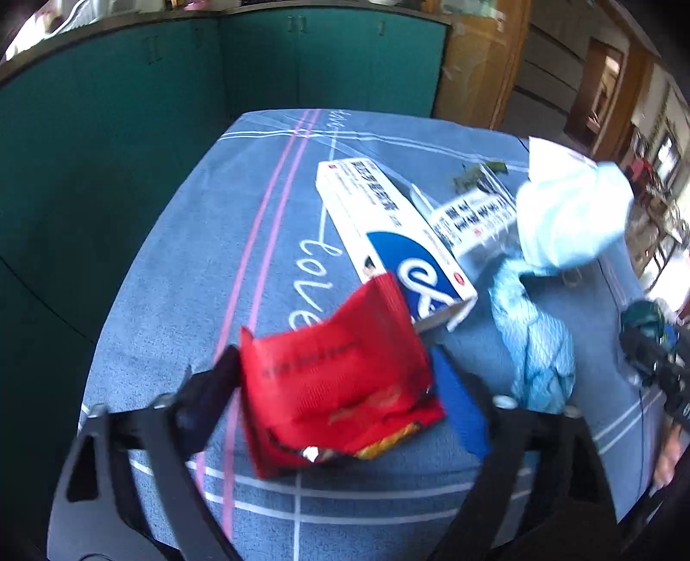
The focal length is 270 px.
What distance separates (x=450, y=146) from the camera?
0.891 feet

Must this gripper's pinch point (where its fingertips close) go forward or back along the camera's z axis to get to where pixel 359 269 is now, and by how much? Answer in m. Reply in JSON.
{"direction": "forward", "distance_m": 0.021}

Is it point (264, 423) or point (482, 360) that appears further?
point (482, 360)

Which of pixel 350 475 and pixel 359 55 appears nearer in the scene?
pixel 350 475

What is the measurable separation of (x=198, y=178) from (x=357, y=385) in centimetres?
22.8

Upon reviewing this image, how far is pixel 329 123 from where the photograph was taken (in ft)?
0.941

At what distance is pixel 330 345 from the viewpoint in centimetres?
9.2

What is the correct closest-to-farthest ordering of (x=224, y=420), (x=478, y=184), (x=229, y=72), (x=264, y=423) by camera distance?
(x=264, y=423), (x=224, y=420), (x=478, y=184), (x=229, y=72)

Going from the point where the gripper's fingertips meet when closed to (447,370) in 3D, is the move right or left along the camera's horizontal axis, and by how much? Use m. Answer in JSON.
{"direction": "right", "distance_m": 0.042}

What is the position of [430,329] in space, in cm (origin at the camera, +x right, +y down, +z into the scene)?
(5.2, 2.8, 13.4)

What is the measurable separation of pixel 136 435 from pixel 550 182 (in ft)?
0.698

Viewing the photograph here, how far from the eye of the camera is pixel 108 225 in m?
0.488

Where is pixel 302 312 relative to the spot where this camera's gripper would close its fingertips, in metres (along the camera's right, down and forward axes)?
(-0.016, -0.016, 0.008)

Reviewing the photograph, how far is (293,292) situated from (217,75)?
1.518 metres

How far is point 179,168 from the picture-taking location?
0.853 metres

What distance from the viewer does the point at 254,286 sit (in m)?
0.146

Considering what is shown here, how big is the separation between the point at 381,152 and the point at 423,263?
162 millimetres

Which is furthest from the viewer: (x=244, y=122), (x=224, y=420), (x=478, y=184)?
(x=244, y=122)

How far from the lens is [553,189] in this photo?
10.3 cm

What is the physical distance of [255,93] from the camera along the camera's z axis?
4.076 ft

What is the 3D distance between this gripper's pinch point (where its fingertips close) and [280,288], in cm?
4.5

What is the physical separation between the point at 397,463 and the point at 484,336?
0.085 m

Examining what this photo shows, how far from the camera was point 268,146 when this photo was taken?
248mm

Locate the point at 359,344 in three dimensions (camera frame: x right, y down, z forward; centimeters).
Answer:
(0.9, 2.4, 9.4)

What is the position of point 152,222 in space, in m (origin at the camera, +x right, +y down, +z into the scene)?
(-0.600, -0.184, 0.713)

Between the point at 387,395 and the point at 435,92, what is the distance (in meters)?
1.810

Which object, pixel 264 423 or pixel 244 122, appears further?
pixel 244 122
